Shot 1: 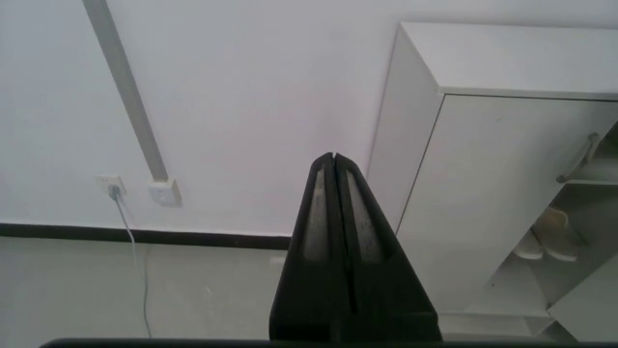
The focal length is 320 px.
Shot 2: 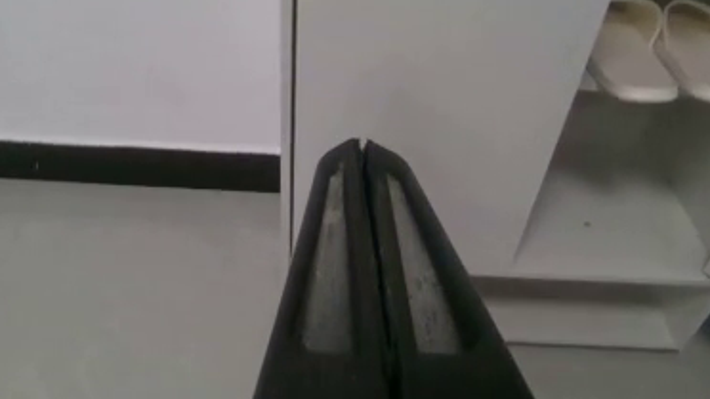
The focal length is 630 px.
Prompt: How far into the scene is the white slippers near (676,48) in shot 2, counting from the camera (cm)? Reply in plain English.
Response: Estimated at 59.7 cm.

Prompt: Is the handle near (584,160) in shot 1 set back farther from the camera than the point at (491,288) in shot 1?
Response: No.

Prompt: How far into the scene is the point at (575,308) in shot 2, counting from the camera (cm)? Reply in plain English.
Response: Somewhere near 76.7 cm.

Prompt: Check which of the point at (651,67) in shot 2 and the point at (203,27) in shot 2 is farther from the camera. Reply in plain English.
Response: The point at (203,27) in shot 2 is further away.

